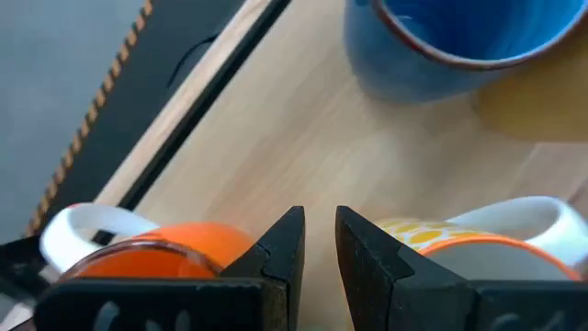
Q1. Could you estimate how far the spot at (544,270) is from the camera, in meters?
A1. 0.098 meters

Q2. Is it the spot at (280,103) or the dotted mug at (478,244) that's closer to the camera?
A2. the dotted mug at (478,244)

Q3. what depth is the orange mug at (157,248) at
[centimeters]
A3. 10.9 centimeters

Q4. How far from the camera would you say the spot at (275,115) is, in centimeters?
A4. 20.6 centimeters

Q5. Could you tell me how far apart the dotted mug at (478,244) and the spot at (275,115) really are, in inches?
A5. 5.7 inches

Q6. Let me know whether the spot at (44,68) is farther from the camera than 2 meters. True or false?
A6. false

